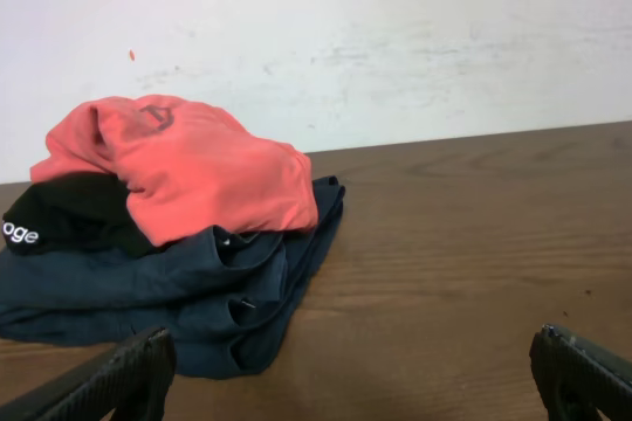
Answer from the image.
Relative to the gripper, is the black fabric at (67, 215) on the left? Yes
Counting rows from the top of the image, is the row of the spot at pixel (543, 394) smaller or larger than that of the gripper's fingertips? Larger
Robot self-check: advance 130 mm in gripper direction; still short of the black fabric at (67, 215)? Yes
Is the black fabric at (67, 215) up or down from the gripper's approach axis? Down
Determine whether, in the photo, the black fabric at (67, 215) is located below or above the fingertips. Above
